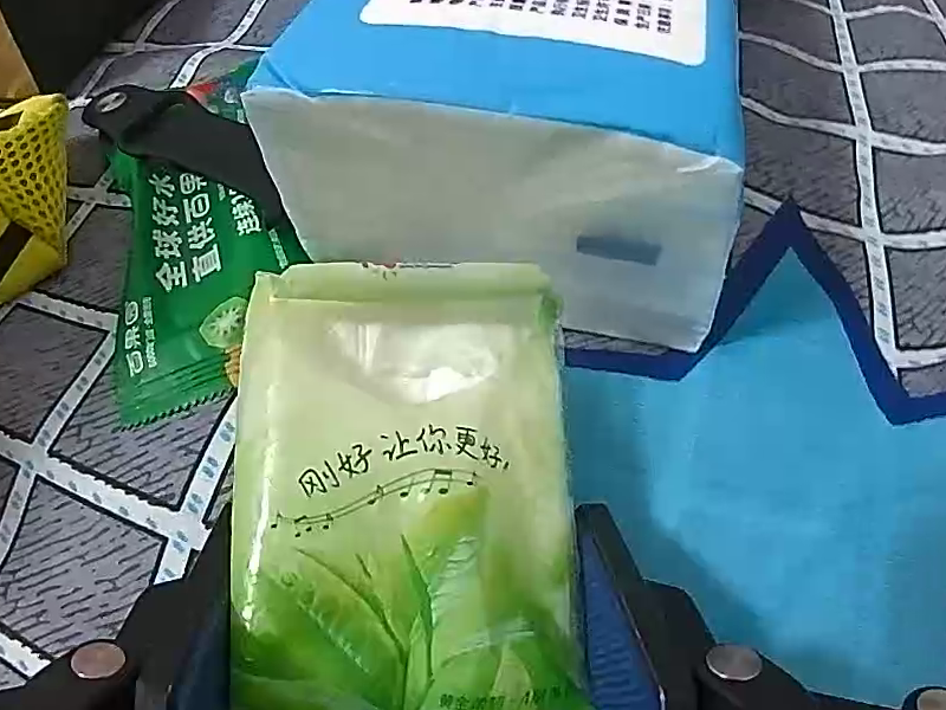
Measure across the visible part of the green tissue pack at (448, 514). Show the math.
Actual span ≈ 4.8 cm
Endpoints: (233, 514), (571, 514)
Span in the image = 571 − 233 = 338 px
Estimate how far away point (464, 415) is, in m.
0.104
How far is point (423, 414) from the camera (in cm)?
10.4
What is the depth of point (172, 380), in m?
0.149
